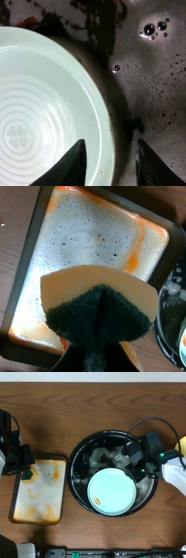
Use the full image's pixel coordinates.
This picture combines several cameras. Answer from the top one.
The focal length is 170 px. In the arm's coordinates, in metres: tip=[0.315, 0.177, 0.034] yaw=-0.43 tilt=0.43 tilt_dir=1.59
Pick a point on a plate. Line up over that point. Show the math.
Plate: at (23, 119)
Going straight down, the gripper lands at: (118, 135)
Offset right in the image ≈ -0.084 m
Offset up in the image ≈ 0.009 m
Image right, in the arm's axes = (cos(yaw), sin(yaw)) = (cos(-0.43), sin(-0.43)) = (0.909, -0.417)
Image up, in the arm's axes = (-sin(yaw), cos(yaw)) = (0.417, 0.909)
Move = offset right × image right + offset up × image up = -0.084 × (0.909, -0.417) + 0.009 × (0.417, 0.909) = (-0.073, 0.043) m
Goal = tip + move = (0.315, 0.177) + (-0.073, 0.043) = (0.242, 0.220) m
Length of the move = √((-0.073)² + 0.043²) = 0.085 m
Already lined up (within 0.02 m)? 0.085 ≥ 0.02, so no
